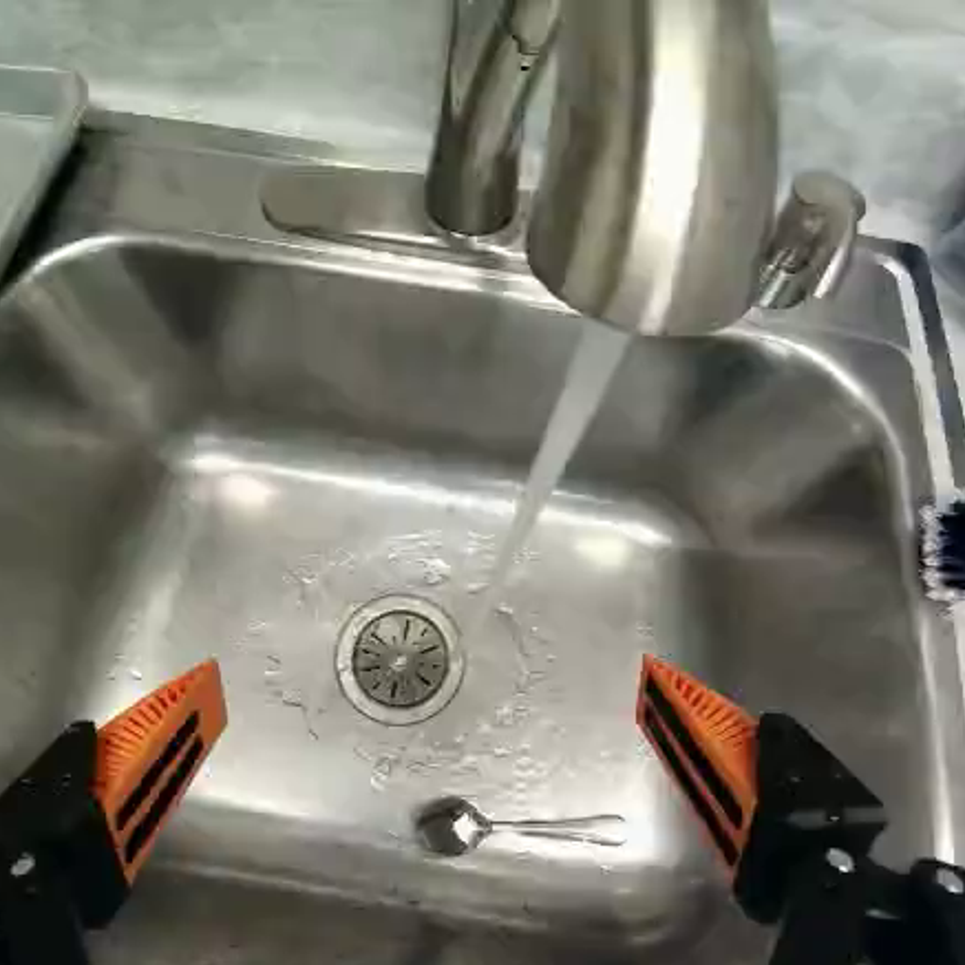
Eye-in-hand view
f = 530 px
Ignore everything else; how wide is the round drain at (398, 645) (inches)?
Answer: Maybe 4.4 inches.
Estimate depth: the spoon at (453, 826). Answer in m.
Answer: Maybe 0.431 meters.
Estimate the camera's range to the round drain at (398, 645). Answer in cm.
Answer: I'd estimate 47.2 centimeters.
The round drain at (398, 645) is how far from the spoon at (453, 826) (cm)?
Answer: About 15.4 centimeters apart.
